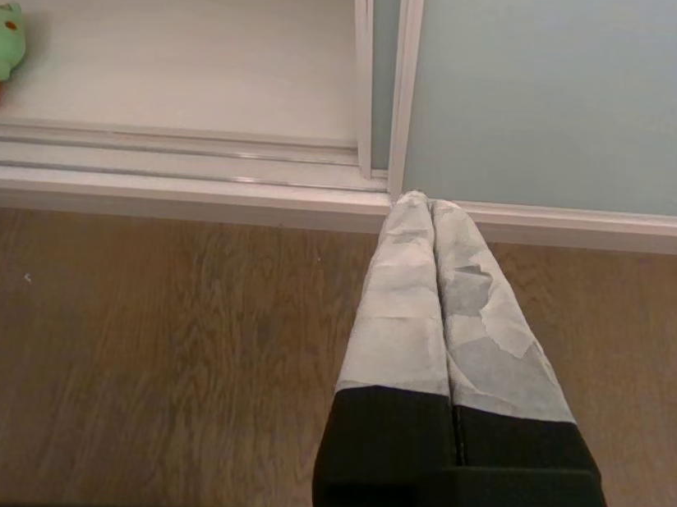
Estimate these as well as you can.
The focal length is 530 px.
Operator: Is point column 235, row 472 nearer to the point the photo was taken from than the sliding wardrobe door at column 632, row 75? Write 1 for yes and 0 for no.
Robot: 0
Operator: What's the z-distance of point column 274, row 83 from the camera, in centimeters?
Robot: It's roughly 83.0cm from the lens.
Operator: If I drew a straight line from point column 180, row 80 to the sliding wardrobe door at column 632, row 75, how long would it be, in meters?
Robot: Just about 0.644m.
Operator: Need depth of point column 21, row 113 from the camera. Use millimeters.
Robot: I'd say 815mm.
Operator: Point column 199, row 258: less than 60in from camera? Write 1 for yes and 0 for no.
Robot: 1
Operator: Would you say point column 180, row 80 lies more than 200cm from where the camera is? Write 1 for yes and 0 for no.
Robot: 0
